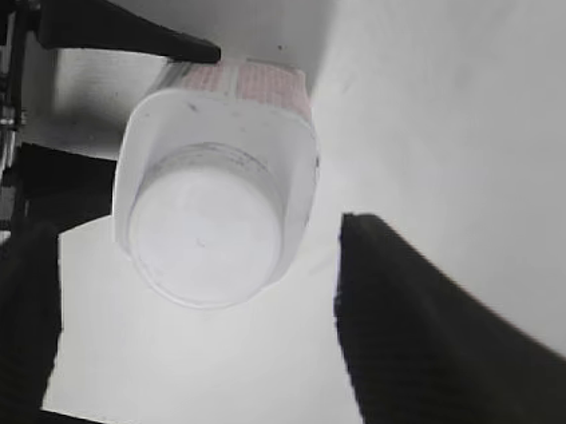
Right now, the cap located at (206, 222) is 4.0 centimeters from the gripper tips.
